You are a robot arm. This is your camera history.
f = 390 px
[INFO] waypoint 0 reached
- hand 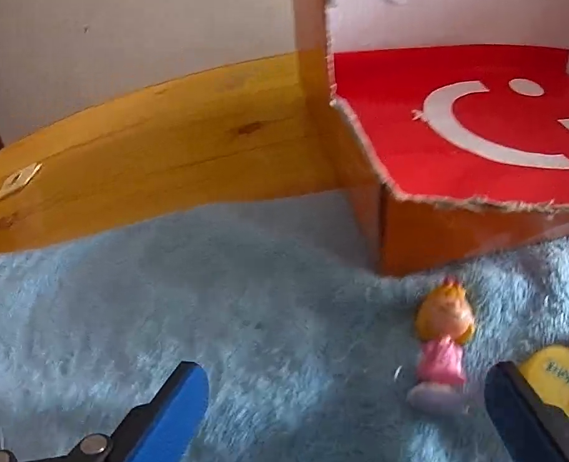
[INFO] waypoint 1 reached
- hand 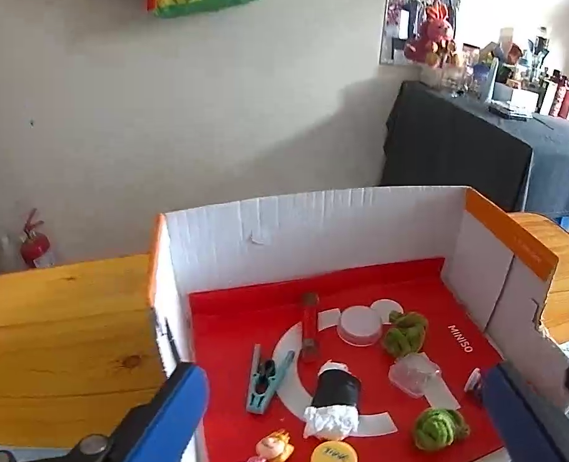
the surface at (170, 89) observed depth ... 111.8 centimeters
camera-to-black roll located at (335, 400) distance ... 24.3 centimeters
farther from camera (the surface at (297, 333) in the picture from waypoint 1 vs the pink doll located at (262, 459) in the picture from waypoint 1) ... The surface at (297, 333) in the picture from waypoint 1
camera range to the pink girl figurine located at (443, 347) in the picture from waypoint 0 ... 11.9 centimeters
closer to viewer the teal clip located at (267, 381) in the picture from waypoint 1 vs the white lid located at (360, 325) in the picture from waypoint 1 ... The teal clip
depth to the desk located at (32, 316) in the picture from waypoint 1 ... 34.9 centimeters
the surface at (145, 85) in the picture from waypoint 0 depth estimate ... 118.3 centimeters
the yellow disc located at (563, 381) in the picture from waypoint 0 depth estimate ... 9.8 centimeters
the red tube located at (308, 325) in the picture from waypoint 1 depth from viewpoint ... 31.8 centimeters
